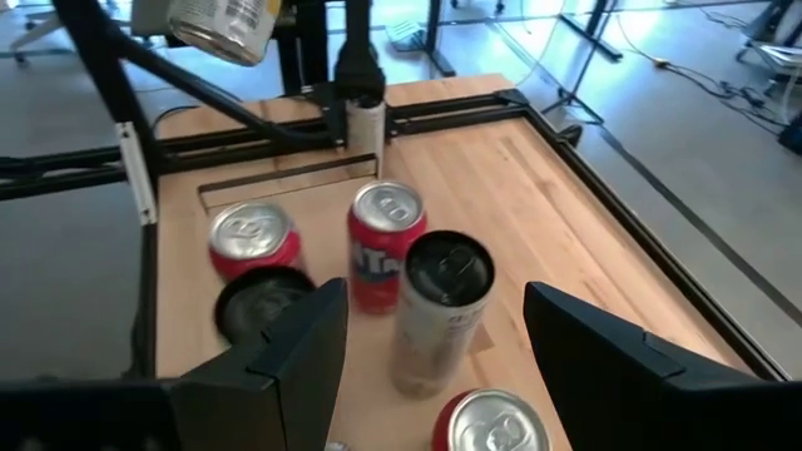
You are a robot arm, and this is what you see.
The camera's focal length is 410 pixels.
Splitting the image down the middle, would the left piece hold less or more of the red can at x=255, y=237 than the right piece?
More
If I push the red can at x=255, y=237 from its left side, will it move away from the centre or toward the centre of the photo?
Toward the centre
